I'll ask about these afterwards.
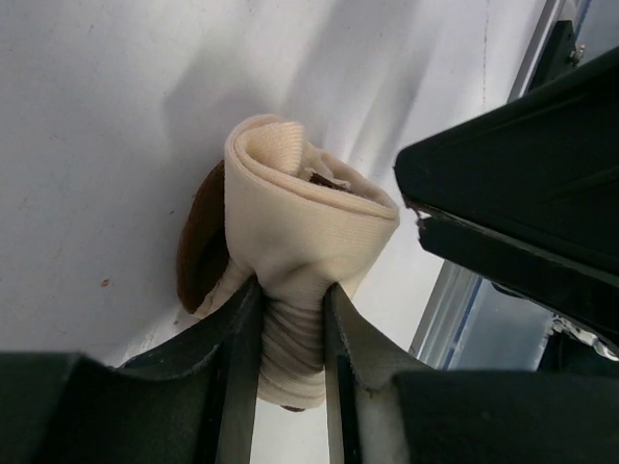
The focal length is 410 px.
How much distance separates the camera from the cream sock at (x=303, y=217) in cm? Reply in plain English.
Relative to the camera, the cream sock at (x=303, y=217) sits at a depth of 11.7cm.

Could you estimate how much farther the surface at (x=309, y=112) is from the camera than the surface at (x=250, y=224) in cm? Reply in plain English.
The camera's distance to the surface at (x=309, y=112) is greater than its distance to the surface at (x=250, y=224) by 4.3cm.

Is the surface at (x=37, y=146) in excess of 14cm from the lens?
no

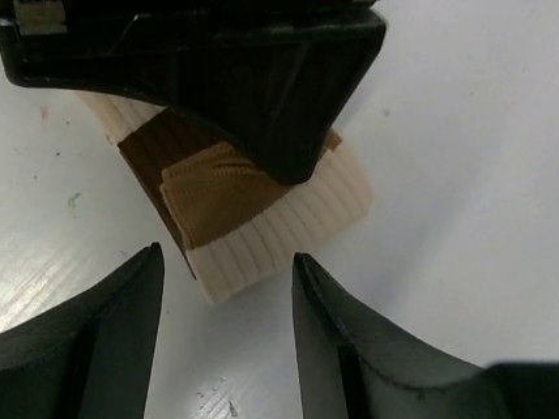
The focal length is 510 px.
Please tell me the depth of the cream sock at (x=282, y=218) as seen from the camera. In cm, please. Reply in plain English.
From the viewpoint of this photo, the cream sock at (x=282, y=218) is 20.7cm away.

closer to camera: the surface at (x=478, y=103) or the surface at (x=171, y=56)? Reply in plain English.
Looking at the surface at (x=478, y=103) and the surface at (x=171, y=56), what sits nearer the lens is the surface at (x=171, y=56).

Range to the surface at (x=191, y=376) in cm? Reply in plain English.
From where the picture was taken, the surface at (x=191, y=376) is about 21.0cm away.

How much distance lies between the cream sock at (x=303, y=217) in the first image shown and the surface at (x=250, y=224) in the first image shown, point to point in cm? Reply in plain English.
The Euclidean distance from the cream sock at (x=303, y=217) in the first image shown to the surface at (x=250, y=224) in the first image shown measures 1.6cm.

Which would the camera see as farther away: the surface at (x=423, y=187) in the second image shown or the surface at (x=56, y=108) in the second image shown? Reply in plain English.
Of the pair the surface at (x=423, y=187) in the second image shown and the surface at (x=56, y=108) in the second image shown, the one farther out is the surface at (x=423, y=187) in the second image shown.

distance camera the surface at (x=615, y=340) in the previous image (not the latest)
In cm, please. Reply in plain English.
Along the camera's viewing axis, the surface at (x=615, y=340) in the previous image (not the latest) is 14.1cm out.

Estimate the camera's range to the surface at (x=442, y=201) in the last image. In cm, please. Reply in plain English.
The depth of the surface at (x=442, y=201) in the last image is 24.3cm.

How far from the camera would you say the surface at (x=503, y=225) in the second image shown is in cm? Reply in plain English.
Along the camera's viewing axis, the surface at (x=503, y=225) in the second image shown is 24.8cm out.

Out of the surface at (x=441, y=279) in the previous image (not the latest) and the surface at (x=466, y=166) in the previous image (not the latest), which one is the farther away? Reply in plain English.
When the surface at (x=441, y=279) in the previous image (not the latest) and the surface at (x=466, y=166) in the previous image (not the latest) are compared by camera distance, the farther is the surface at (x=441, y=279) in the previous image (not the latest).

